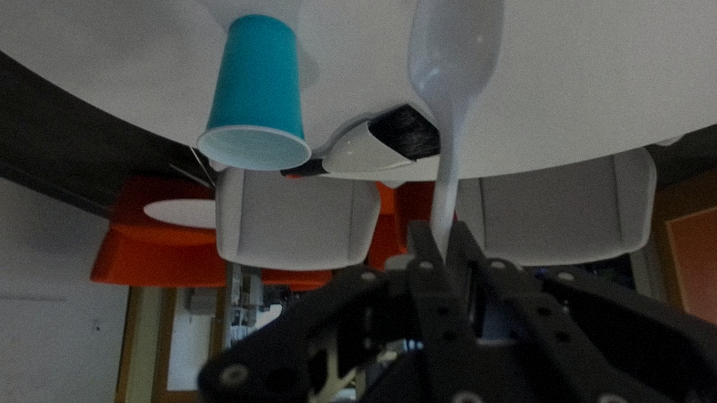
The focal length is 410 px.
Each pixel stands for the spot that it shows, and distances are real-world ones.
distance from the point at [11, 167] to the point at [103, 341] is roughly 2.06 metres
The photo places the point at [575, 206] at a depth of 1.26 metres.
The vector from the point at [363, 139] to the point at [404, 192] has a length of 1.17 metres.
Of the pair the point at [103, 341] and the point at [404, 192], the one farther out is the point at [103, 341].
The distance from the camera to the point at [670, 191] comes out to 3.39 metres.
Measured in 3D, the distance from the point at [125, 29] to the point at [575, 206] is 1.25 metres.
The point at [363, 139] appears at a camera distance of 0.58 metres.
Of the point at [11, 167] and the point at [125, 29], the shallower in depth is the point at [125, 29].
